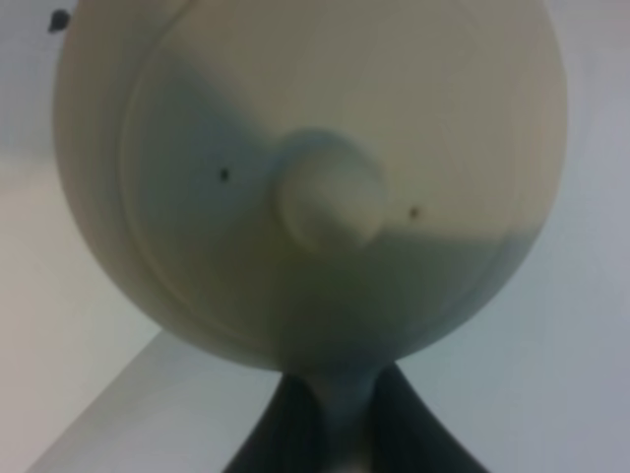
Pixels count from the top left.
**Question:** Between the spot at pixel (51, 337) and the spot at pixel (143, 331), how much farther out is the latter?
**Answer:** 0.072 meters

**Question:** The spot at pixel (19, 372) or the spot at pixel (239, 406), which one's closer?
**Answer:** the spot at pixel (19, 372)

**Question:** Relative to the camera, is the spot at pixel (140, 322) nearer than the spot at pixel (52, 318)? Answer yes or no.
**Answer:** no

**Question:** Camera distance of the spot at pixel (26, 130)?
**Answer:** 0.180 meters

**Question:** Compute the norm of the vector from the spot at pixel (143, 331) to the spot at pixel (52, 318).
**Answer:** 0.089 meters

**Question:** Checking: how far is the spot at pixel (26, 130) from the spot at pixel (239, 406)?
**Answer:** 0.278 meters

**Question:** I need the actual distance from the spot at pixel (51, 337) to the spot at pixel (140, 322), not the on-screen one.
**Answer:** 0.065 meters

